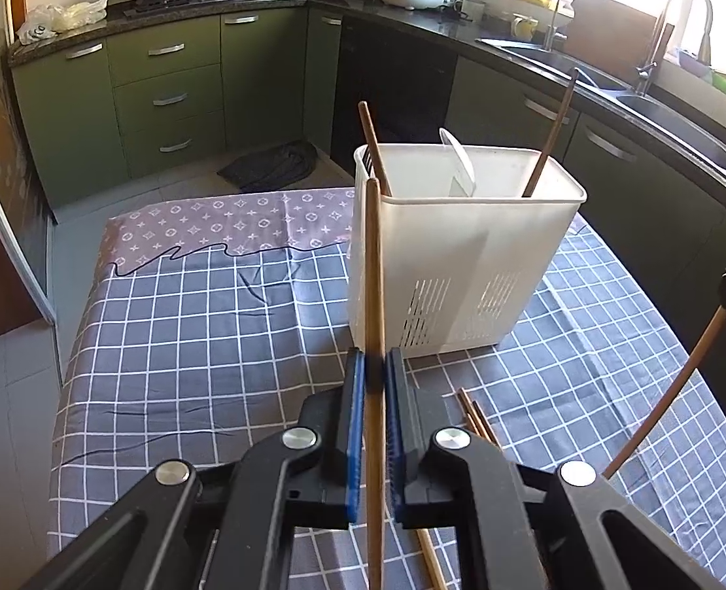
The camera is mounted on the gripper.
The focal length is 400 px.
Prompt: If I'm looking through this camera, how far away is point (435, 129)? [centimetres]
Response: The camera is 115.9 cm from point (435, 129).

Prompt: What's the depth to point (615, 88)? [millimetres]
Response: About 910 mm.

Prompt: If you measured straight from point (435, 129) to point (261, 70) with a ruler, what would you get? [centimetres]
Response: Around 88.9 cm.

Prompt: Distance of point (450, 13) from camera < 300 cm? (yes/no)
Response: yes

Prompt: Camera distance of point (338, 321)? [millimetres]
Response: 342 mm or so.

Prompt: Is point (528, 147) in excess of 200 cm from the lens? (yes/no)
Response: no

